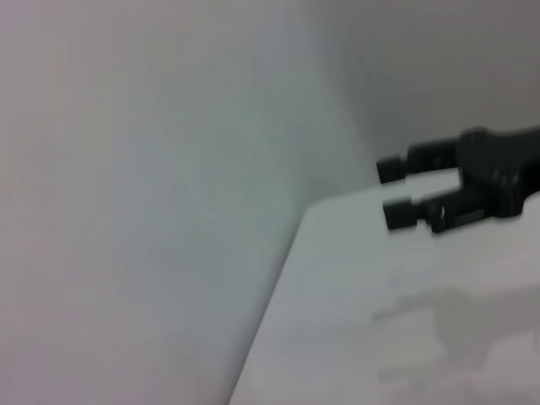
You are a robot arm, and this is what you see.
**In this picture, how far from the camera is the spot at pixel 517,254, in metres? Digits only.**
0.413

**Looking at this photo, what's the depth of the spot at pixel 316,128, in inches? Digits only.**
27.5

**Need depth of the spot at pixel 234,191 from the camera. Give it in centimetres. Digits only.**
50.1

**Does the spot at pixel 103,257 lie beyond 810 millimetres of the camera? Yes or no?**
No.

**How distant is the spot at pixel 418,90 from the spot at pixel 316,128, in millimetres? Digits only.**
200

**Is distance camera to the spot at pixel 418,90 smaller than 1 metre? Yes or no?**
Yes.

